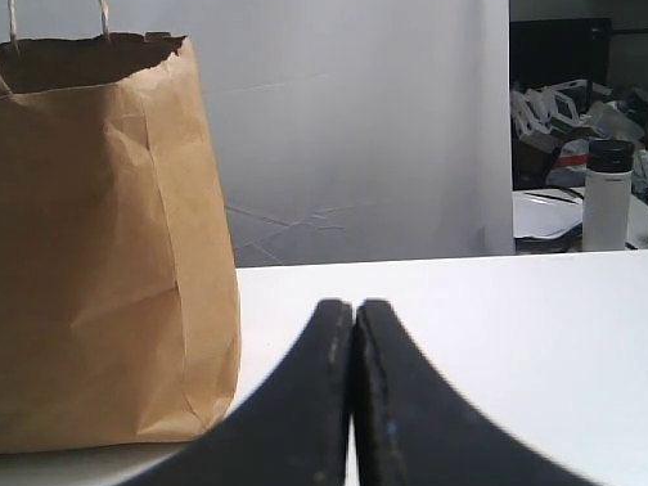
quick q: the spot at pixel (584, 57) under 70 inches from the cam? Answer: no
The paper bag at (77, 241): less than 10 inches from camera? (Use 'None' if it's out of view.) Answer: no
